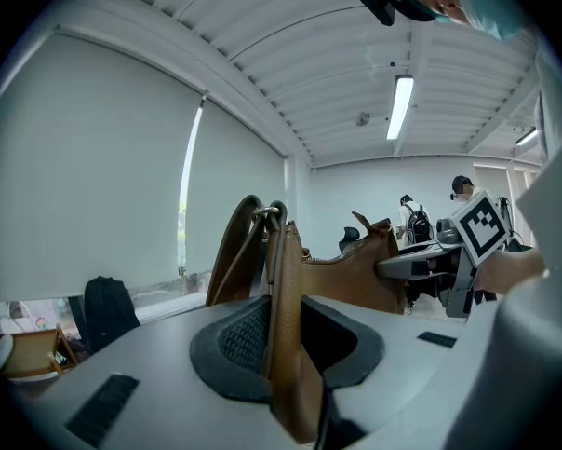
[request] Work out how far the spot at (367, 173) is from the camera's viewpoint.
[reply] Roughly 2960 mm.
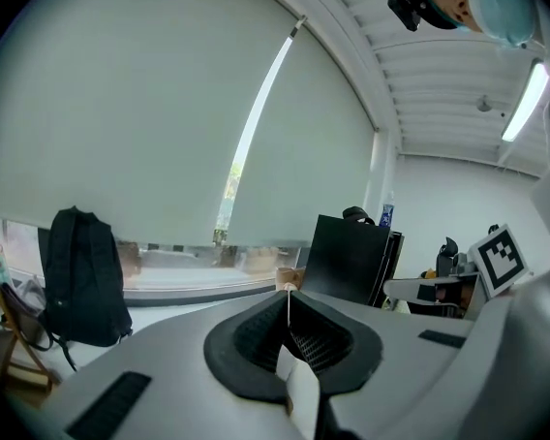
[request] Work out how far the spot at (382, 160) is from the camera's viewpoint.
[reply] Roughly 1743 mm.
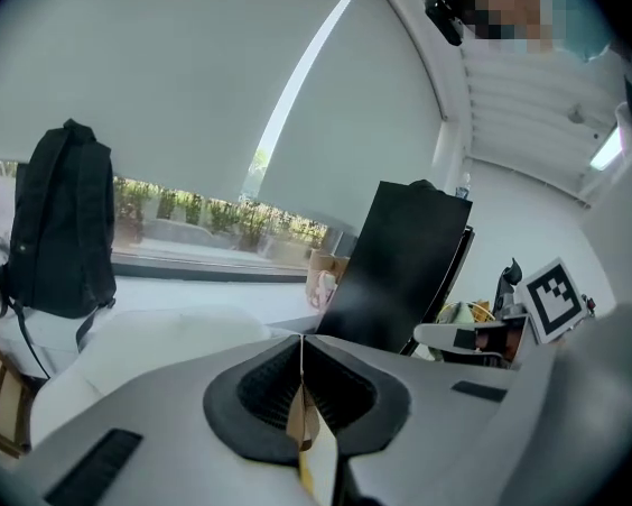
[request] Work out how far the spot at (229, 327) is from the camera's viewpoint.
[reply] Roughly 381 mm.
